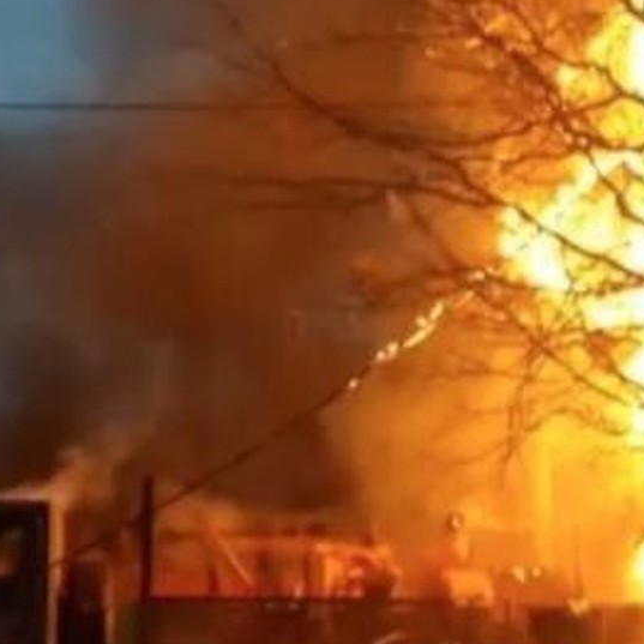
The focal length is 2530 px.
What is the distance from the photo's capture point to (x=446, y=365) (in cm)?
2346

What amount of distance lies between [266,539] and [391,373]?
611cm

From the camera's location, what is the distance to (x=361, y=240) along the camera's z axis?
86.1 ft

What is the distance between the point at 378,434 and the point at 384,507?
1091 mm

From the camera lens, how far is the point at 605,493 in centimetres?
2400

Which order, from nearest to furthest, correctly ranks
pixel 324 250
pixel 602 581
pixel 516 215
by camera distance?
pixel 516 215
pixel 602 581
pixel 324 250

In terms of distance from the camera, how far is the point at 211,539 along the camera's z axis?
1924 centimetres

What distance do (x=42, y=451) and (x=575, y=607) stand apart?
12.6 meters

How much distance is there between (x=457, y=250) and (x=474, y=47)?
15.8ft

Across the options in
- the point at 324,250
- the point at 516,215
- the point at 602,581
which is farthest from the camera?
the point at 324,250

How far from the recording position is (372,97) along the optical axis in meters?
23.4

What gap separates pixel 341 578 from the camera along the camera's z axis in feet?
62.6

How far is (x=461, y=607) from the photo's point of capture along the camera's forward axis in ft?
59.7

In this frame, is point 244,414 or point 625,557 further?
point 244,414

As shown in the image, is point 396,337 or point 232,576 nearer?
point 232,576

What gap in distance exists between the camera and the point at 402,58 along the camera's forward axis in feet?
73.7

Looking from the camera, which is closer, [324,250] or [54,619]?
[54,619]

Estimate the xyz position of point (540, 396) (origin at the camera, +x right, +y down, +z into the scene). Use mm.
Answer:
(1794, 611, 20764)

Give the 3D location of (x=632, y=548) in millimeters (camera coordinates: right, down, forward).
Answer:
(2815, 2055, 22865)

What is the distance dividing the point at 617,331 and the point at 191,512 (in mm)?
6467

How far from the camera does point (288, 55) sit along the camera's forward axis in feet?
79.7

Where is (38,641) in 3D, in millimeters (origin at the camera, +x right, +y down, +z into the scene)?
(-2025, 2284, 18183)

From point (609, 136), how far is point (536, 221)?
2.93 ft
